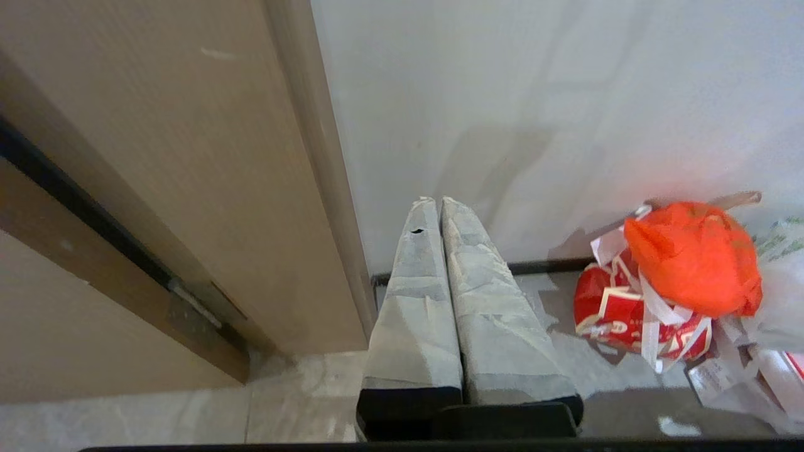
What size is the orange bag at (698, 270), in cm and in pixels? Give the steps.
Actual span ≈ 19.5 cm
Endpoints: (675, 203), (715, 317)
Span in the image = √((715 − 675)² + (317 − 203)²) = 121 px
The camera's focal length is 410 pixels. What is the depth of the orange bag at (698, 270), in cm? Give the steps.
Depth = focal length × actual span / span in the image = 410 × 19.5 / 121 = 66.1 cm
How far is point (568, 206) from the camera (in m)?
0.746
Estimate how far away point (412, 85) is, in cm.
50.5
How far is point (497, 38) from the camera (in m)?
0.459
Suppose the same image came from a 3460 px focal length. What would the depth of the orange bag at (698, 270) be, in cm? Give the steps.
Depth = focal length × actual span / span in the image = 3460 × 19.5 / 121 = 557.6 cm
